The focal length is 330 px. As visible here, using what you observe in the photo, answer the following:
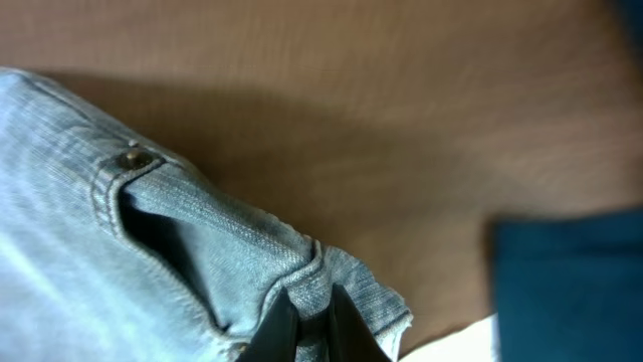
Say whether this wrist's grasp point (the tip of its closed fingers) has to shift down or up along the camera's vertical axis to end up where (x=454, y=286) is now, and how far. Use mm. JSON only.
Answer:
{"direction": "down", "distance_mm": 27}

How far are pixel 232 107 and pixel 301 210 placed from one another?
8.2 cm

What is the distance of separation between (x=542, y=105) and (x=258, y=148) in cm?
17.0

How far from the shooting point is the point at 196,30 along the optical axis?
0.721ft

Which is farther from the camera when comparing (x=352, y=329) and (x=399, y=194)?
(x=399, y=194)

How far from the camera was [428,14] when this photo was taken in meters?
0.20

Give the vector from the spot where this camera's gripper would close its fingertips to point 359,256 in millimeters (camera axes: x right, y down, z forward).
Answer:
(25, 12, 104)

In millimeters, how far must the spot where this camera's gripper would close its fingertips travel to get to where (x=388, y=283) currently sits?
113

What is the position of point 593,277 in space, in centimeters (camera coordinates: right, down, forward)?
(14.6, 5.2, 17.1)

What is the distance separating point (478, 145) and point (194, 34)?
0.20m

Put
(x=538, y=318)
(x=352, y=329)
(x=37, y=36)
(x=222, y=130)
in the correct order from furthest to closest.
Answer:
(x=37, y=36)
(x=222, y=130)
(x=538, y=318)
(x=352, y=329)

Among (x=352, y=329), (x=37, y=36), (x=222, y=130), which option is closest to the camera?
(x=352, y=329)

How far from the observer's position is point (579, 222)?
0.585 ft

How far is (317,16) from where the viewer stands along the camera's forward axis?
0.21m

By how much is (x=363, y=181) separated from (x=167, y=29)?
6.69 inches

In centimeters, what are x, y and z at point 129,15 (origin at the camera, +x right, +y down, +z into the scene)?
(-13.4, -11.6, 22.8)

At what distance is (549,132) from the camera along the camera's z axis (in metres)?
0.18

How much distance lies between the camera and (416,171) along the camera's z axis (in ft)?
0.64

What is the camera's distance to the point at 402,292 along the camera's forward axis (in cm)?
19.5

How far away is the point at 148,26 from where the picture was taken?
8.88 inches

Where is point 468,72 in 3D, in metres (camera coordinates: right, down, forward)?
(0.089, -0.063, 0.192)

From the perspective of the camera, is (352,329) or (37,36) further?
(37,36)

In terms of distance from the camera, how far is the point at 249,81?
213 millimetres

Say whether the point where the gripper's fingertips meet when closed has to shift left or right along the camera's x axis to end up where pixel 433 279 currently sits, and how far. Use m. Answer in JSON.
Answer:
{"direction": "right", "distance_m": 0.068}

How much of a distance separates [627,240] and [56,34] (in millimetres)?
388

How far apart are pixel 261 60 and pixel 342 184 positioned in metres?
0.10

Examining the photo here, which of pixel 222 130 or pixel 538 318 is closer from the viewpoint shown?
pixel 538 318
